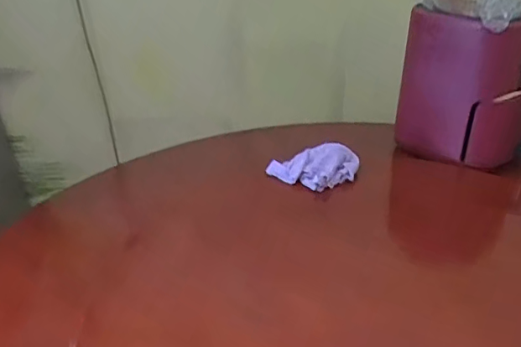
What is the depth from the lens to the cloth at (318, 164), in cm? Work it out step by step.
Opposite edges: (269, 176), (351, 150)
Real size across the line of sight ≈ 16.4 cm
Apparent size = √((351 - 269)² + (176 - 150)²) = 86 px
Focal length ≈ 530 px
Distance from the camera = focal length × real size / apparent size = 530 × 16.4 / 86 = 101.1 cm
